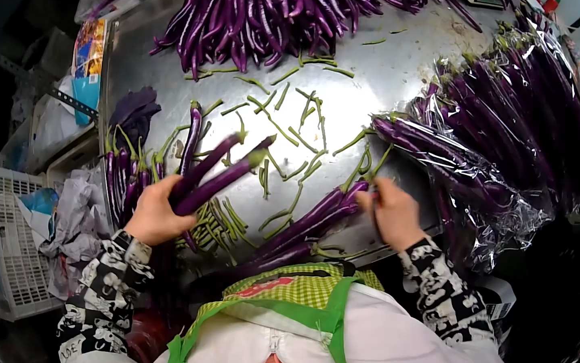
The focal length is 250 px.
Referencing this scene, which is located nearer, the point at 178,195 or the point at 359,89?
the point at 178,195

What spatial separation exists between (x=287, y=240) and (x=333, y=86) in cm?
38.5

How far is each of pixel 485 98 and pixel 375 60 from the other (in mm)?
326

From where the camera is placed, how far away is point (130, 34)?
701 millimetres

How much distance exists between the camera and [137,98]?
590mm

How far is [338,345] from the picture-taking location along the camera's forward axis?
185 millimetres

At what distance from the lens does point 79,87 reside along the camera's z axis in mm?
679

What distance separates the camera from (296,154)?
0.57 metres

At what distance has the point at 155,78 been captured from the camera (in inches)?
25.05

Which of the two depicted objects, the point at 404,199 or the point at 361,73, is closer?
the point at 404,199

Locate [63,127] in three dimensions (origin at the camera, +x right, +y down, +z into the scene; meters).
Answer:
(-1.072, -0.242, 0.794)

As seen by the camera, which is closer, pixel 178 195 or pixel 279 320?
pixel 279 320

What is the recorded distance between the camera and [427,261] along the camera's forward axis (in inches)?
12.94

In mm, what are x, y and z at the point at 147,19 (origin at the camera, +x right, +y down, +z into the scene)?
(-556, -647, 712)

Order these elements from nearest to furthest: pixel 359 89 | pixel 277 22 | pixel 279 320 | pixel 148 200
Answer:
pixel 279 320, pixel 148 200, pixel 277 22, pixel 359 89

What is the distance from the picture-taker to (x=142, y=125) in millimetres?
589

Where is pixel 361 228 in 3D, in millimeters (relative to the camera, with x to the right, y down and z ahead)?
(161, 108, 541)

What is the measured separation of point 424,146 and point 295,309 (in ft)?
1.34

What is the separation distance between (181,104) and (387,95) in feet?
1.82

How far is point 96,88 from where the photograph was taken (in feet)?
2.32

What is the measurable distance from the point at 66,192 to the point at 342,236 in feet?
2.91

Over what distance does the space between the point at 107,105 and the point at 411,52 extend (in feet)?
3.19

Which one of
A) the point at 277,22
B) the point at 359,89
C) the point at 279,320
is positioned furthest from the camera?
the point at 359,89
